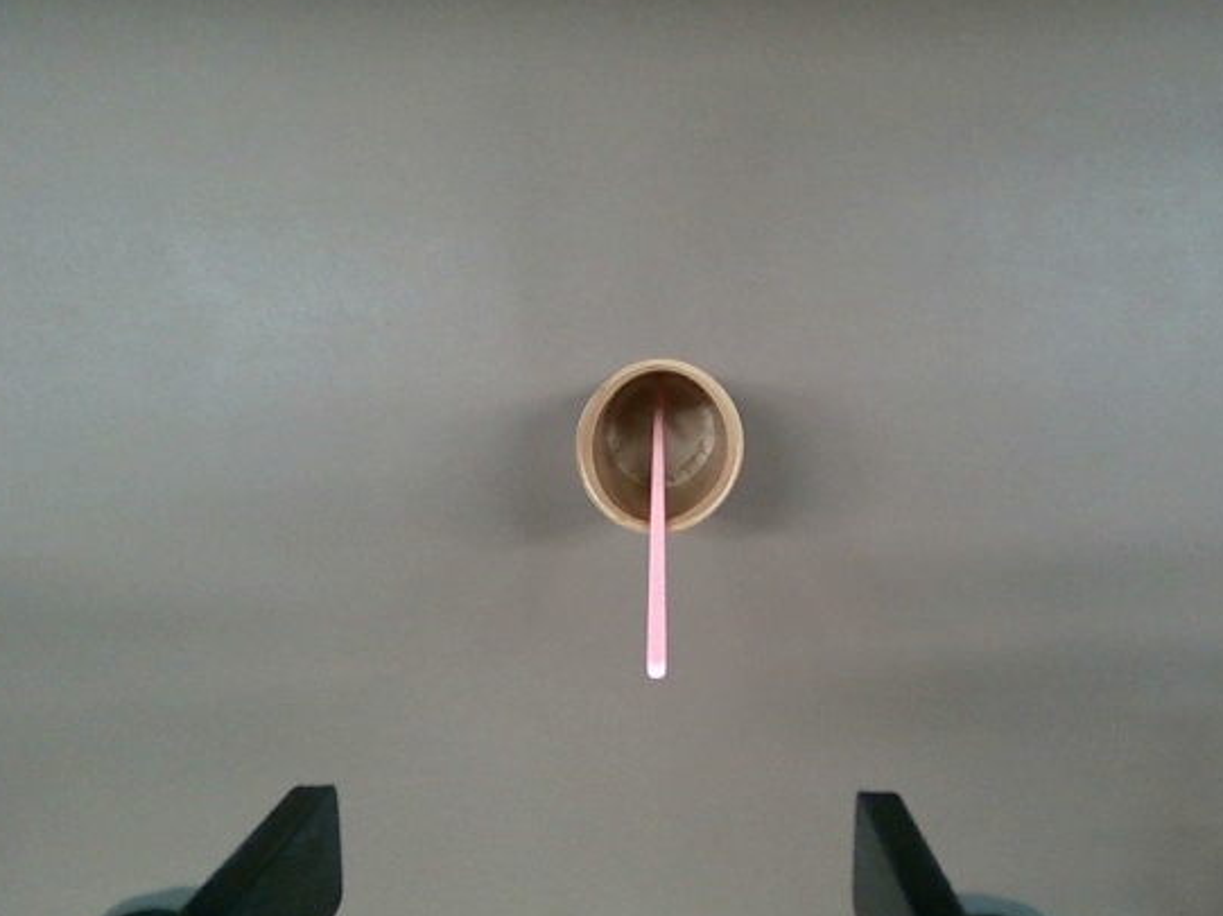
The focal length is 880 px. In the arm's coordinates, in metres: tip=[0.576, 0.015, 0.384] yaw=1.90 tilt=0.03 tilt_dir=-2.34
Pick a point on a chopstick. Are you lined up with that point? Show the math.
Chopstick: pixel (658, 546)
Where the gripper would land: (649, 534)
Error right in the image ≈ 0.007 m
Error up in the image ≈ 0.014 m
Image right, in the arm's axes = (cos(yaw), sin(yaw)) = (cos(1.90), sin(1.90)) = (-0.323, 0.946)
Image up, in the arm's axes = (-sin(yaw), cos(yaw)) = (-0.946, -0.323)
Move = error right · image right + error up · image up = 0.007 · (-0.323, 0.946) + 0.014 · (-0.946, -0.323) = (-0.016, 0.002) m
Goal = tip + move = (0.576, 0.015) + (-0.016, 0.002) = (0.560, 0.017) m
Distance to move = √((-0.016)² + 0.002²) = 0.016 m
Lined up (within 0.02 m)? 0.016 < 0.02, so yes
